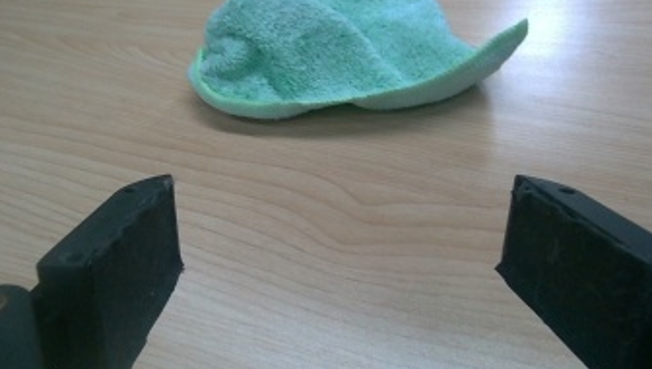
What distance separates the cloth at (x=340, y=49) from the surface at (x=616, y=327)?
Answer:
21.9 cm
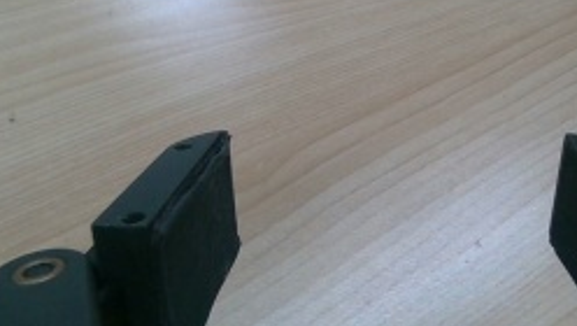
What distance separates the surface at (x=63, y=280) from the surface at (x=150, y=91)?
Answer:
17.9 cm
